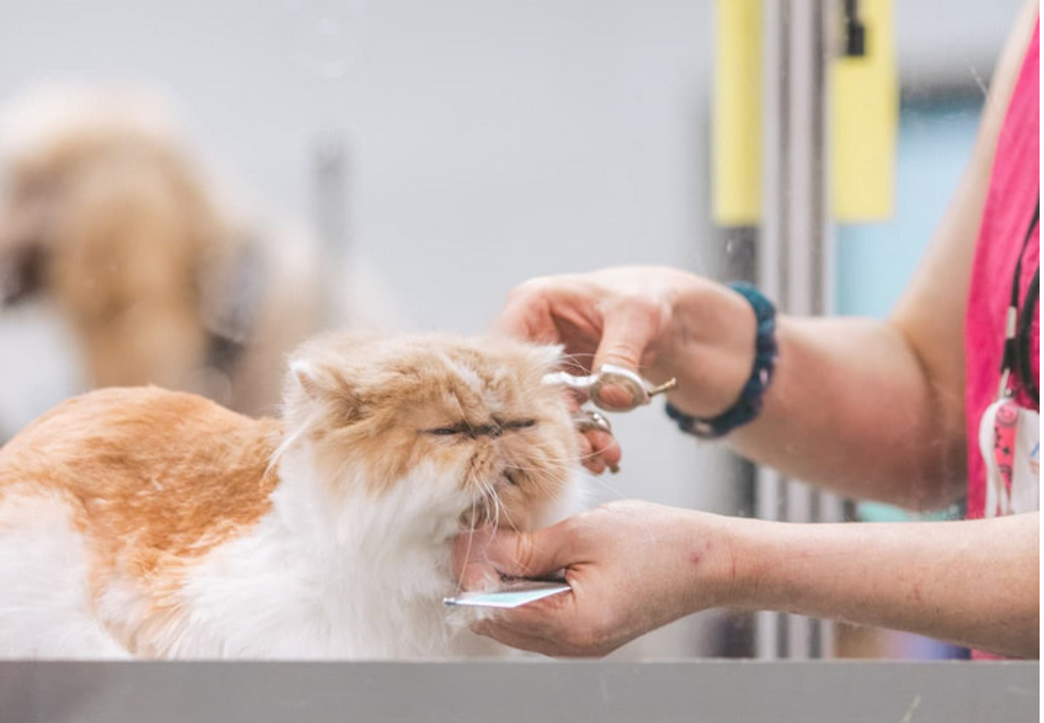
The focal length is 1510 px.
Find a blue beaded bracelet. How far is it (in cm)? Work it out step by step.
Pixel: (753, 383)
Endpoints: (711, 438), (773, 306)
Size in the image = √((773 − 711)² + (438 − 306)²) = 146 px
Actual size ≈ 8.1 cm
Depth = focal length × actual size / size in the image = 1510 × 8.1 / 146 = 83.8 cm
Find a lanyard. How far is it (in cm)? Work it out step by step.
Pixel: (1021, 323)
Endpoints: (1011, 394), (1038, 198)
Size in the image = √((1038 − 1011)² + (394 − 198)²) = 198 px
Actual size ≈ 9.6 cm
Depth = focal length × actual size / size in the image = 1510 × 9.6 / 198 = 73.2 cm
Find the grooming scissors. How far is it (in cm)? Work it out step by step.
Pixel: (613, 380)
Endpoints: (543, 380), (676, 386)
Size in the image = √((676 − 543)² + (386 − 380)²) = 133 px
Actual size ≈ 6.1 cm
Depth = focal length × actual size / size in the image = 1510 × 6.1 / 133 = 69.3 cm
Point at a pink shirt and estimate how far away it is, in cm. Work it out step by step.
Pixel: (1003, 261)
Endpoints: (969, 514), (1038, 21)
Size in the image = √((1038 − 969)² + (514 − 21)²) = 498 px
Actual size ≈ 25.2 cm
Depth = focal length × actual size / size in the image = 1510 × 25.2 / 498 = 76.4 cm
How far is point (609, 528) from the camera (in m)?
0.66
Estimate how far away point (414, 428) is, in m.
0.63
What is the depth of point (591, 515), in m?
0.66
